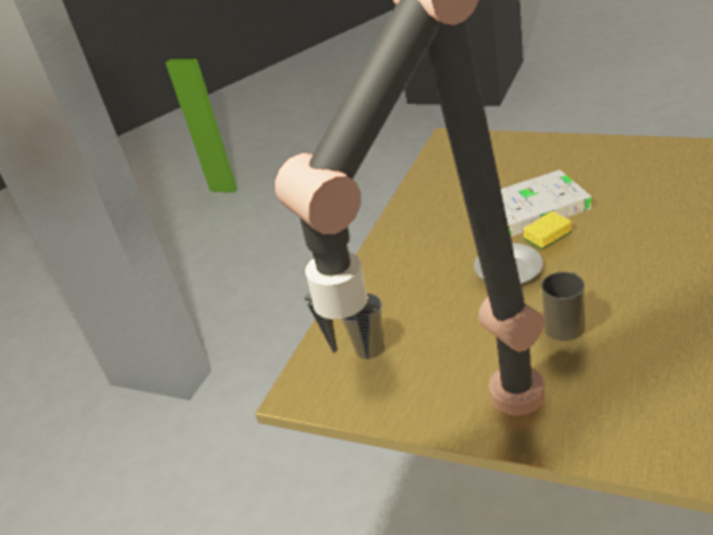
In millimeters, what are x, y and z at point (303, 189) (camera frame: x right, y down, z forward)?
(-61, -90, 876)

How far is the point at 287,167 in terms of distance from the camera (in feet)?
2.995

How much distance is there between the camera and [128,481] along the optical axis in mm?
2543

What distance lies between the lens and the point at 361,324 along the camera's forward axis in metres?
1.010

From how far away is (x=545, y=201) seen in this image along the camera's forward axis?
175.4 centimetres

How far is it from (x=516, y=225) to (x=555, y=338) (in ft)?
1.175

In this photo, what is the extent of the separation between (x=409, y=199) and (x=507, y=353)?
2.470 ft

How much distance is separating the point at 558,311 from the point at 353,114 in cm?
69.3

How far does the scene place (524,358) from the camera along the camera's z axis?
1.262m

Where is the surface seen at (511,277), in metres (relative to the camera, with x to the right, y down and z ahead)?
(0.237, 0.016, 1.150)

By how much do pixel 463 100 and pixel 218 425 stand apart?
6.467ft

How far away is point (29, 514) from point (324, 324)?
1906mm

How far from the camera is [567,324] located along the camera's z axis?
140.8 centimetres

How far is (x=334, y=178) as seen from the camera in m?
0.868

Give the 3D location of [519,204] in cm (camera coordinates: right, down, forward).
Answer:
(38.4, -14.9, 176.3)

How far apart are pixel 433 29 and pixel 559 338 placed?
762 millimetres

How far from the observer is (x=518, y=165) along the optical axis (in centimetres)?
196.3

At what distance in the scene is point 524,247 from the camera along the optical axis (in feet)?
5.438
